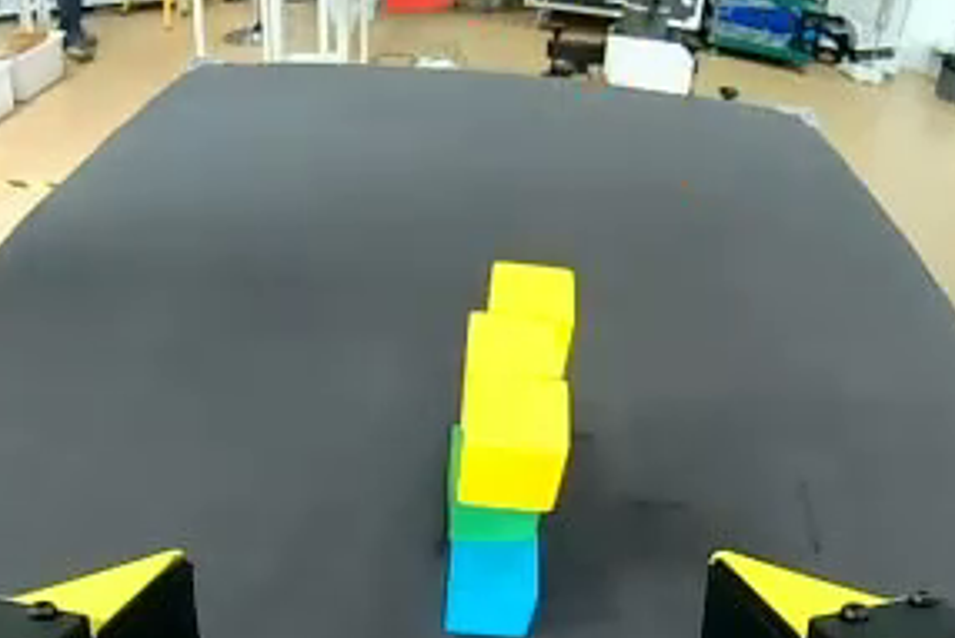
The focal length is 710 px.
The yellow cube @ (515,422) width (mm)? Return JSON.
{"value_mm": 32}
I want to know how far the yellow cube @ (515,422) is from the camera. Give it in mm. Return JSON.
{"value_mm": 204}
Say how far the yellow cube @ (515,422) is from the small solid green cube @ (465,522). Give it in mm. Return JSON.
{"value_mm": 52}
